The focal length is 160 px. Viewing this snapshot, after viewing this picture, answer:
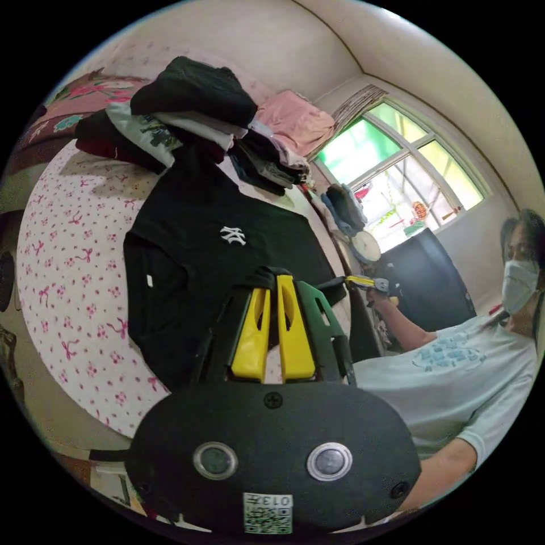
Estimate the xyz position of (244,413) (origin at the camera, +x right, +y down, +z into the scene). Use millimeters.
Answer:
(-10, 47, 41)

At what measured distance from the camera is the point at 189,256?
29.8 cm

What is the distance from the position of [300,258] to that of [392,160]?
79.96 inches

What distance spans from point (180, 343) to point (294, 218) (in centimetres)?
70.6

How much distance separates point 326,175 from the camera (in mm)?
1850

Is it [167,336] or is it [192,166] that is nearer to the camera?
[167,336]

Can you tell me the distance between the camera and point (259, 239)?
490 millimetres

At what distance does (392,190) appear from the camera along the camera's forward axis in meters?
3.27

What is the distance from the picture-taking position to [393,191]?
3266 millimetres

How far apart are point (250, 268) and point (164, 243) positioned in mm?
212

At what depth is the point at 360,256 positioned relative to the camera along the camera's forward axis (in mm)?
1299

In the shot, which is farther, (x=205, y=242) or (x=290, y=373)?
(x=205, y=242)

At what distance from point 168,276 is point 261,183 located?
601 mm

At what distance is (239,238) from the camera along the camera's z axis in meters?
0.42

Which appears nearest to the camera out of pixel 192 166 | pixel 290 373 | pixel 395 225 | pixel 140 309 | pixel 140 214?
pixel 290 373

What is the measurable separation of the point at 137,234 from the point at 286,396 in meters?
0.32

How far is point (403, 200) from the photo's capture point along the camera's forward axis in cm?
317.5

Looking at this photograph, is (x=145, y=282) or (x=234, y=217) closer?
(x=145, y=282)

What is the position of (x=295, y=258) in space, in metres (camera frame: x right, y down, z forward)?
(0.077, -0.066, 0.593)

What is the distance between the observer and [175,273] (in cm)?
26.5

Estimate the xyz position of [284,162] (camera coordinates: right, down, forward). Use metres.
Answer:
(0.038, -0.479, 0.572)

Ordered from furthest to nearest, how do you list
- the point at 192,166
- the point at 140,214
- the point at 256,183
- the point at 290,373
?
1. the point at 256,183
2. the point at 192,166
3. the point at 140,214
4. the point at 290,373

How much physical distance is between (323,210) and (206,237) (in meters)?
1.01
